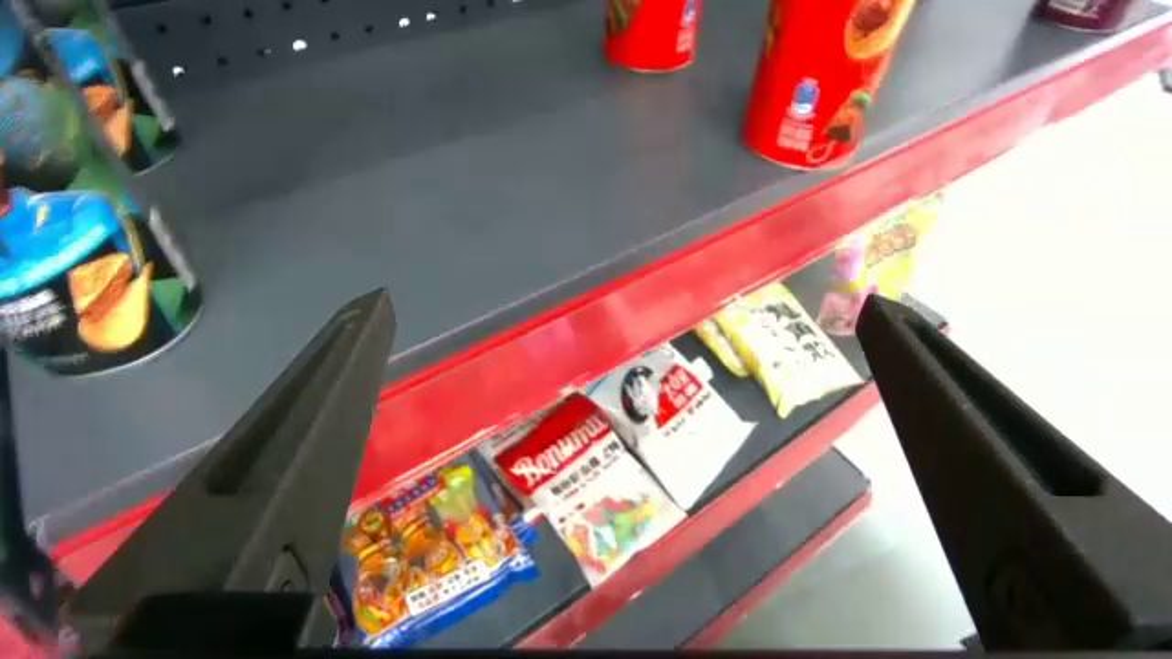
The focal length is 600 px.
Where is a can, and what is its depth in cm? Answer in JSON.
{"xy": [828, 48], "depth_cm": 28.8}
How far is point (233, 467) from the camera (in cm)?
8.2
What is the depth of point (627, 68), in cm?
40.6
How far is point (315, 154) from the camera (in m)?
0.325
